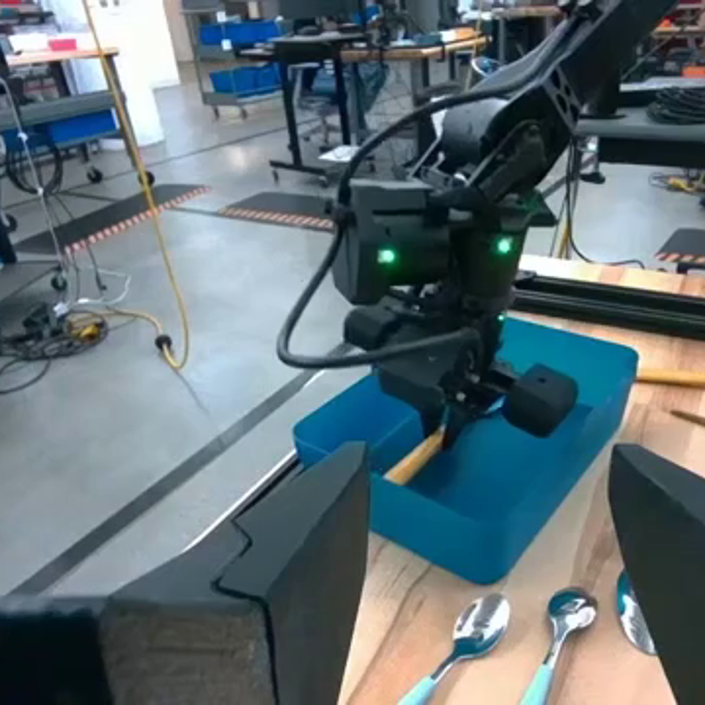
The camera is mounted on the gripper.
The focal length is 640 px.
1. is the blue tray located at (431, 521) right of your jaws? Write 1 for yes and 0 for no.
0
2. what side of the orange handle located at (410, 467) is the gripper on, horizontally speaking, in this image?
Right
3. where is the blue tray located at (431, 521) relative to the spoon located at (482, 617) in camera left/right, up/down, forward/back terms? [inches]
1.2 inches left; 2.1 inches up; 1.0 inches forward
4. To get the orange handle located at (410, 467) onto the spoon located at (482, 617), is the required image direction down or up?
Down
